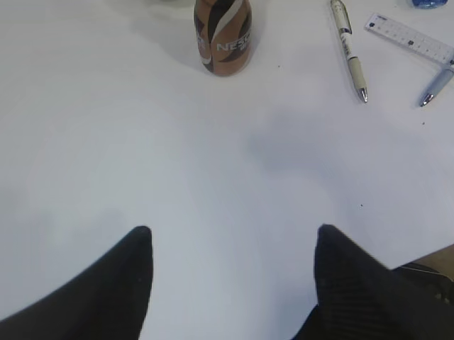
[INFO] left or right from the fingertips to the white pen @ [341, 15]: Right
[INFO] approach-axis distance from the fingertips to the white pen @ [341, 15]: 353 mm
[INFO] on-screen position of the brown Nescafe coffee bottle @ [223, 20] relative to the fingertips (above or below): Above
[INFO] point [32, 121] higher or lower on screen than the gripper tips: Higher
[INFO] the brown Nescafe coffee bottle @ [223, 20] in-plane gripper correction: Left: 8 mm, up: 75 mm
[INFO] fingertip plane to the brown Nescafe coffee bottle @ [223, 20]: 231 mm
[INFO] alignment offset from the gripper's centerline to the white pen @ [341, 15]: Right: 131 mm, up: 81 mm
